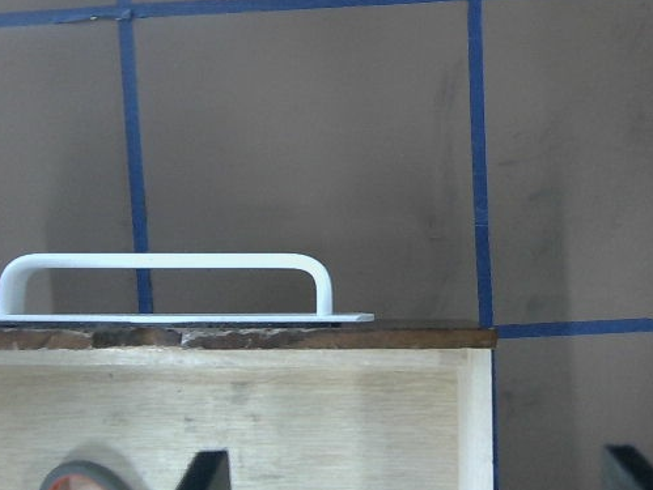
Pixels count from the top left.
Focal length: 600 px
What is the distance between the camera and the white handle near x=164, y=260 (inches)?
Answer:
12.1 in
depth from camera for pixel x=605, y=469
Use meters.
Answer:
0.139 m
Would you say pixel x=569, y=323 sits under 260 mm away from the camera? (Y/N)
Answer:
N
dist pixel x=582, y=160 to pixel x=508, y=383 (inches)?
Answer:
6.7 in
